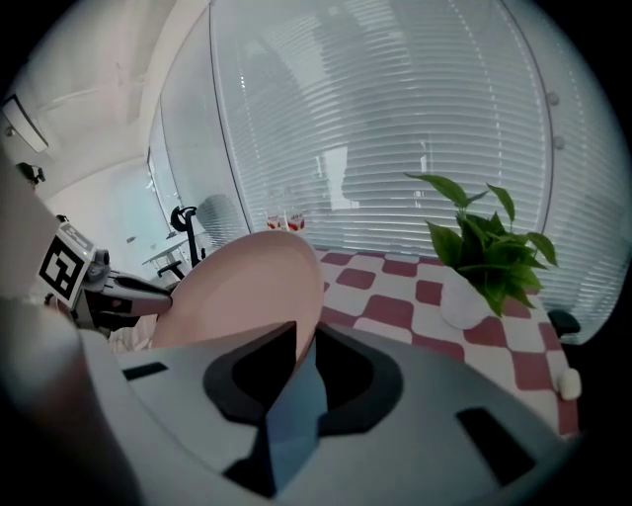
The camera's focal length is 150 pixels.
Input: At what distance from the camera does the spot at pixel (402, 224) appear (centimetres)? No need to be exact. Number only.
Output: 36
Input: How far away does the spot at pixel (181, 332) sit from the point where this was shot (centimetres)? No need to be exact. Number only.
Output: 15
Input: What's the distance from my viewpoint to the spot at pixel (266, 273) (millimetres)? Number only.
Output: 189
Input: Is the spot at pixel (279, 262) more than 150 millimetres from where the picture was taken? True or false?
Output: true
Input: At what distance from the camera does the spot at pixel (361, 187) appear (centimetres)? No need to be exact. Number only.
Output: 38
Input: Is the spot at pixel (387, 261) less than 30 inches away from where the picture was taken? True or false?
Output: true
